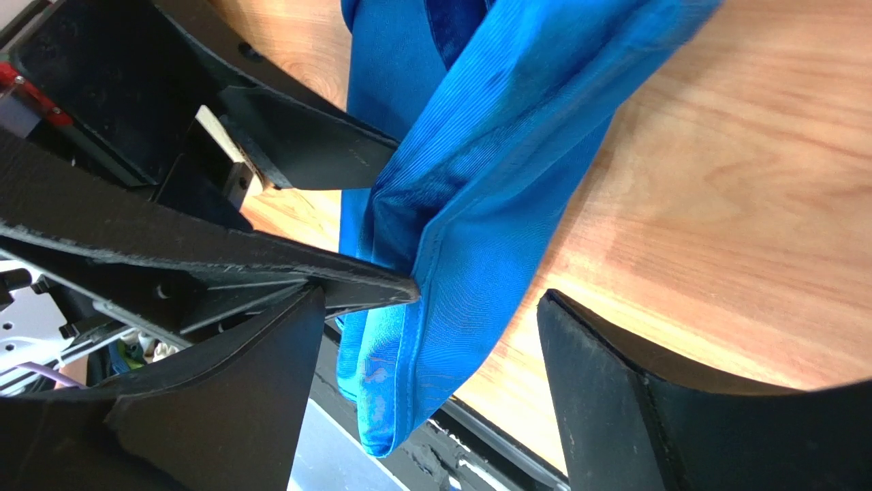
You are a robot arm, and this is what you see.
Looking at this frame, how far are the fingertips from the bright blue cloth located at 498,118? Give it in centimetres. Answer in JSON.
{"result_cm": 6.2}
